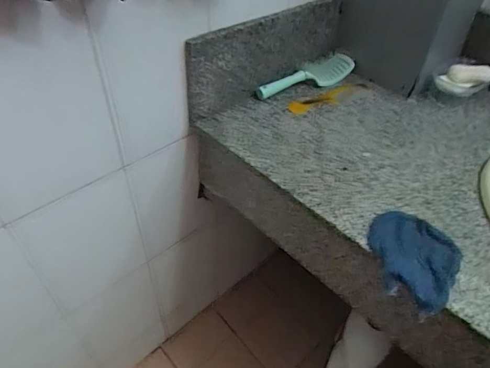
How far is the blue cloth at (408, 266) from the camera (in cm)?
49.3
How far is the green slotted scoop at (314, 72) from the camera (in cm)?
78.3
